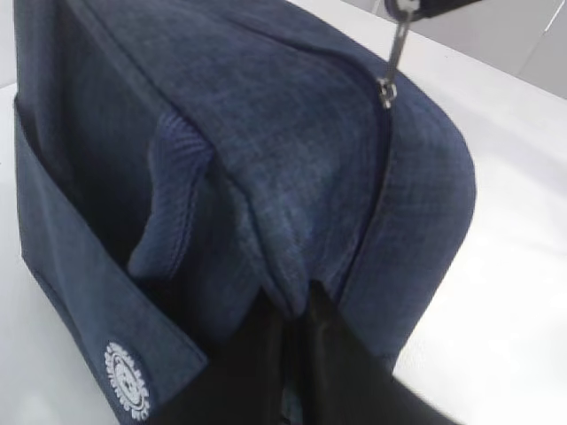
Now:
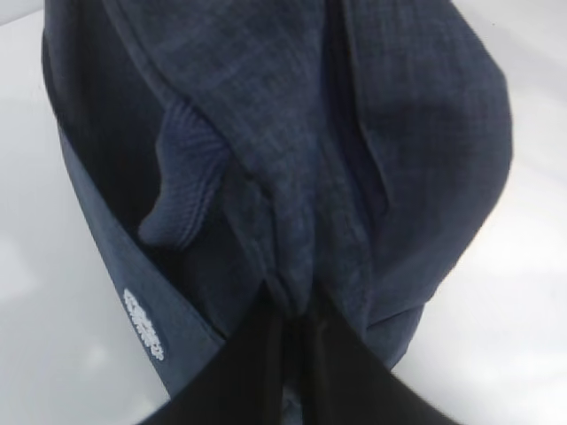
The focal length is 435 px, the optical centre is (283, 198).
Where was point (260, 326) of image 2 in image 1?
on the gripper
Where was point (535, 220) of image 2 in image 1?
[469, 265]
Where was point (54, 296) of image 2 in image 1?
[21, 370]
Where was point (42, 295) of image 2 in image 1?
[9, 369]
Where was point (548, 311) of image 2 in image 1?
[489, 348]
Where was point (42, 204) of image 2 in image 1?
[6, 278]
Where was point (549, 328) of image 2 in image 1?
[492, 363]
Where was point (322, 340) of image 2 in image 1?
on the gripper
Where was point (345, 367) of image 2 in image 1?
on the gripper
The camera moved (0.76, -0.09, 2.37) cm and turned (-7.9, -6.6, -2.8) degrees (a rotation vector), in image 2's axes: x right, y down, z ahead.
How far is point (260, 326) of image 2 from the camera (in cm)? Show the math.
Same point in image 1: it moves with the camera, so can't triangulate
Depth by eye ≈ 9.1 cm
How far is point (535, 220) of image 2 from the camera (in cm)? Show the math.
Same point in image 1: (469, 265)
Lens distortion: small
Without the rotation = (469, 265) rotated by (7.9, 6.6, 2.8) degrees = (526, 217)
Shift in x = 526 - 535 = -9 px, too small to triangulate
Depth by eye ≈ 31.8 cm
